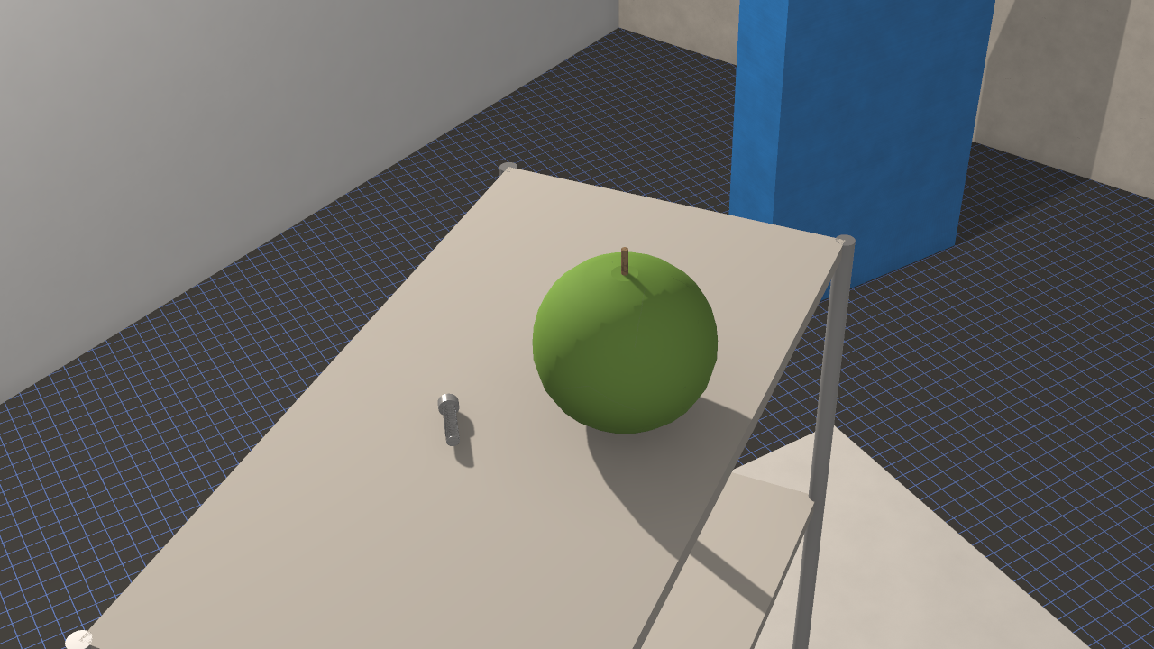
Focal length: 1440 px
Kindly provide the distance between the surface at 382,372 and the bolt at 450,417.
=> Around 0.04 m.
Kindly provide the distance between the surface at 726,543 and the surface at 892,204.
=> Around 2.42 m.
Kindly provide the distance between the surface at 665,191 and the surface at 79,189.
=> Around 1.33 m.
Kindly provide the distance between the surface at 1094,617 and the surface at 664,347.
=> Around 2.10 m.
depth of the bolt at 450,417
=> Around 0.52 m.
